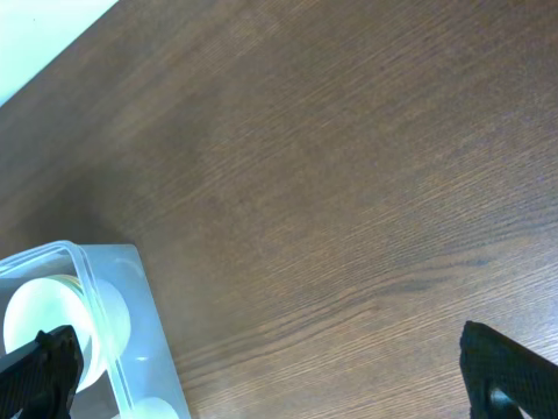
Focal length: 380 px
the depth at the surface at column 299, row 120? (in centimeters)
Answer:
35.9
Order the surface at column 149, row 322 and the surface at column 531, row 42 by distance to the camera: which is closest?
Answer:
surface at column 531, row 42
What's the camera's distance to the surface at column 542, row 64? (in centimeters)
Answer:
30.2
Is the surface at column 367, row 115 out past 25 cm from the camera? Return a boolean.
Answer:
True
